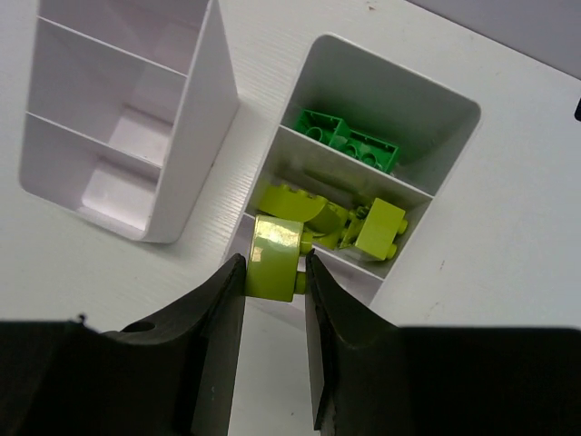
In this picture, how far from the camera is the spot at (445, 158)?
Estimated at 201 mm.
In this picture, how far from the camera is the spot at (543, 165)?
Estimated at 312 mm.
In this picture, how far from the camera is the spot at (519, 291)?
Estimated at 299 mm.
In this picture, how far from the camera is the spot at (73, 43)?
Estimated at 210 mm.
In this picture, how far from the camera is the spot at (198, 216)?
Estimated at 301 mm.
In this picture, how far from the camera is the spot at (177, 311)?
Estimated at 87 mm.
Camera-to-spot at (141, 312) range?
291 mm.
